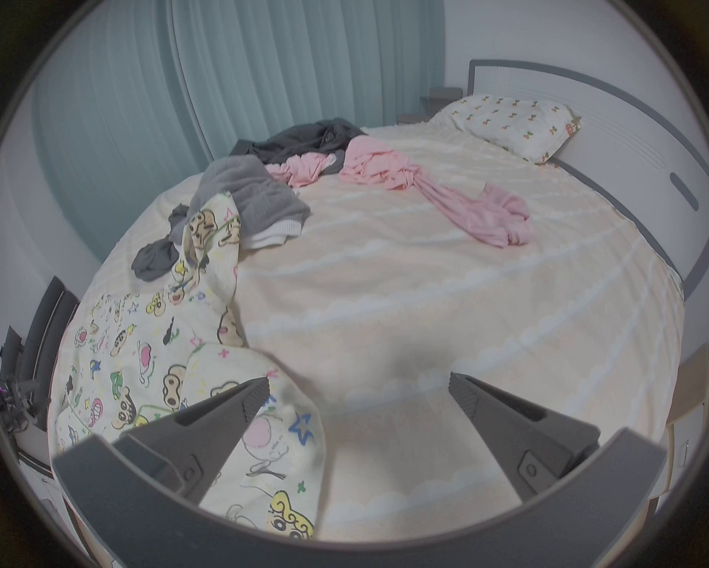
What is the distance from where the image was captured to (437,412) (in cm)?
11.2

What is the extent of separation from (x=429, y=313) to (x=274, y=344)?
0.138 metres

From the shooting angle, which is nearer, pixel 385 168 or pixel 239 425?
pixel 239 425

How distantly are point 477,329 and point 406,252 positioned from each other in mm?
109

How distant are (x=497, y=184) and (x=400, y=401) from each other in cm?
43.3

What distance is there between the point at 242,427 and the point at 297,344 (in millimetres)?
91

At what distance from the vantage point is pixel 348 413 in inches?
4.66

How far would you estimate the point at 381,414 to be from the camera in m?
0.116

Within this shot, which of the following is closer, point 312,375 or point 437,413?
point 437,413

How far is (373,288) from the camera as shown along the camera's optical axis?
7.16 inches

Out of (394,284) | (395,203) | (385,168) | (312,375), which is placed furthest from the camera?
(385,168)

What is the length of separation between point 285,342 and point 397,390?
99mm

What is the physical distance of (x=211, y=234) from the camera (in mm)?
205

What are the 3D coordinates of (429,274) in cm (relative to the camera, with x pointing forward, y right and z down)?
(18.5, 7.7, -1.0)

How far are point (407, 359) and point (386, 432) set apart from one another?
0.183 ft

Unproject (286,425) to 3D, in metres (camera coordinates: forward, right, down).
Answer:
(0.109, -0.046, 0.096)

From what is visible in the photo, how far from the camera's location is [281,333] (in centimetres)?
16.1

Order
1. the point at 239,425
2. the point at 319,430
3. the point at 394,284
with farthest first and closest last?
the point at 394,284 → the point at 319,430 → the point at 239,425

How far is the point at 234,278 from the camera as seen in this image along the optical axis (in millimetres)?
210

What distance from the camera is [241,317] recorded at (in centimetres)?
17.5

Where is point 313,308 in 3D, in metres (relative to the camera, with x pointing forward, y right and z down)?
(0.174, -0.037, 0.022)

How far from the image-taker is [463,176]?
328 mm

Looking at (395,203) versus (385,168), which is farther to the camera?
(385,168)
